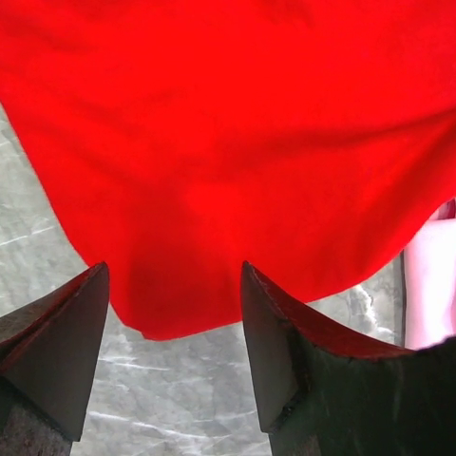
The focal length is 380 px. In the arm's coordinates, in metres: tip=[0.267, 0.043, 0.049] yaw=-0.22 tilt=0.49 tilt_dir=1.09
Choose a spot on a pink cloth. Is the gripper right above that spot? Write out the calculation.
Pink cloth: pixel (443, 256)
Spot straight below the gripper: (165, 232)
Gap right in the picture: about 0.139 m
Gap up in the picture: about -0.013 m
Picture right, in the arm's axes = (cos(yaw), sin(yaw)) = (cos(-0.22), sin(-0.22)) = (0.976, -0.218)
Picture up, in the arm's axes = (-sin(yaw), cos(yaw)) = (0.218, 0.976)
Move = gap right * picture right + gap up * picture up = 0.139 * (0.976, -0.218) + (-0.013) * (0.218, 0.976) = (0.133, -0.043) m
New position = tip + move = (0.267, 0.043) + (0.133, -0.043) = (0.400, 0.000) m
Distance to move = sqrt(0.133^2 + (-0.043)^2) = 0.140 m
Lined up (within 0.02 m)? 0.140 >= 0.02, so no
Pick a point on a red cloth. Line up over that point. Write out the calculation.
Red cloth: pixel (200, 137)
Spot straight below the gripper: (165, 232)
Gap right in the picture: about 0.017 m
Gap up in the picture: about 0.046 m
Picture right, in the arm's axes = (cos(yaw), sin(yaw)) = (cos(-0.22), sin(-0.22)) = (0.976, -0.218)
Picture up, in the arm's axes = (-sin(yaw), cos(yaw)) = (0.218, 0.976)
Move = gap right * picture right + gap up * picture up = 0.017 * (0.976, -0.218) + 0.046 * (0.218, 0.976) = (0.027, 0.041) m
New position = tip + move = (0.267, 0.043) + (0.027, 0.041) = (0.294, 0.084) m
Distance to move = sqrt(0.027^2 + 0.041^2) = 0.049 m
Lined up to begin with (within 0.02 m)? 0.049 >= 0.02, so no
